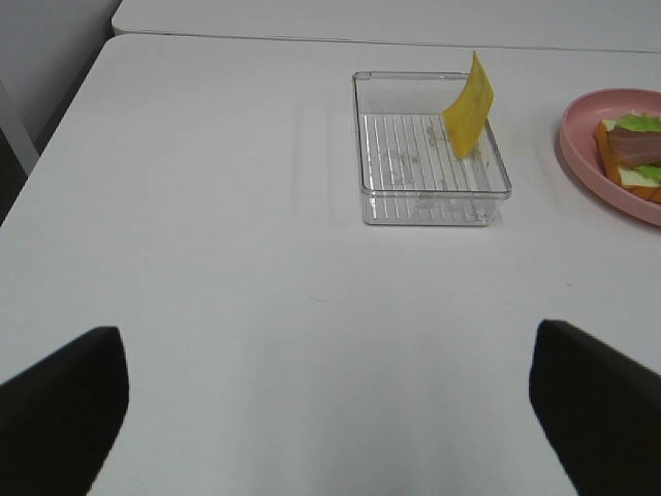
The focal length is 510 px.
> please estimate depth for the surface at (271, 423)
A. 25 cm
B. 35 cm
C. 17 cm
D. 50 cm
B
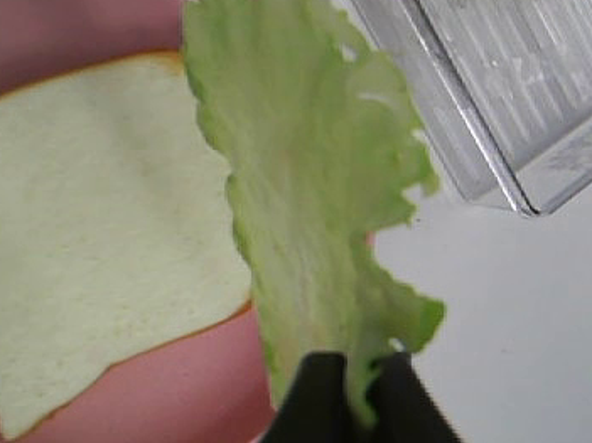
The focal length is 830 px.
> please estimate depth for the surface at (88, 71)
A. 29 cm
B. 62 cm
A
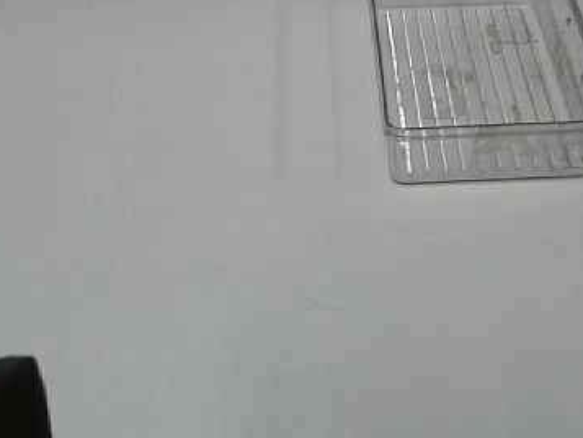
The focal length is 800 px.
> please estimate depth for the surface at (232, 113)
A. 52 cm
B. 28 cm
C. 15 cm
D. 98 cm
A
